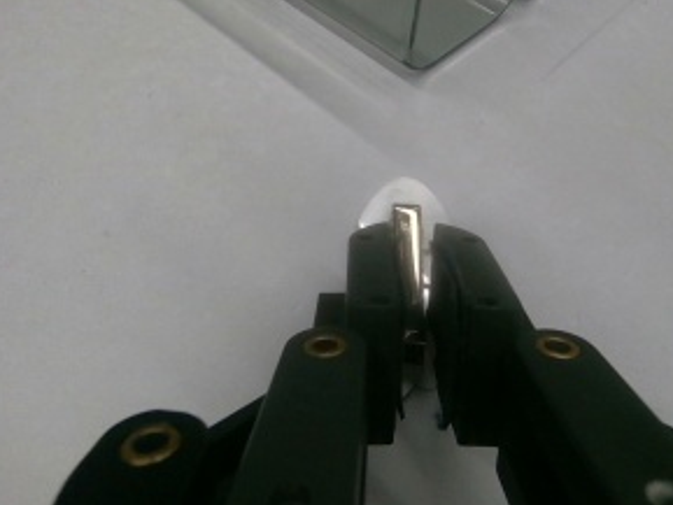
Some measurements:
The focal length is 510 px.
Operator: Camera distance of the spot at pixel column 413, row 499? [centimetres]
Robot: 9cm.
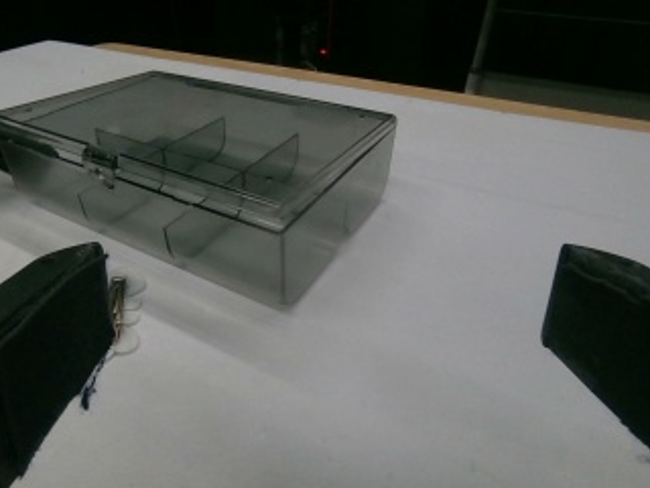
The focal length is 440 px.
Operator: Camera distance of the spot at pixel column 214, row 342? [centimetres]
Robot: 17cm.
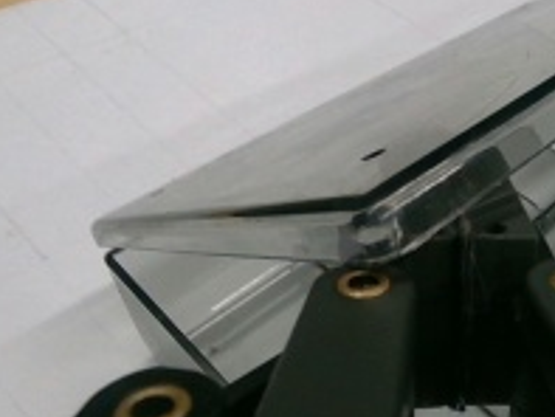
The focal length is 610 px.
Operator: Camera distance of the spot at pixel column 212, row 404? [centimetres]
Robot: 6cm.
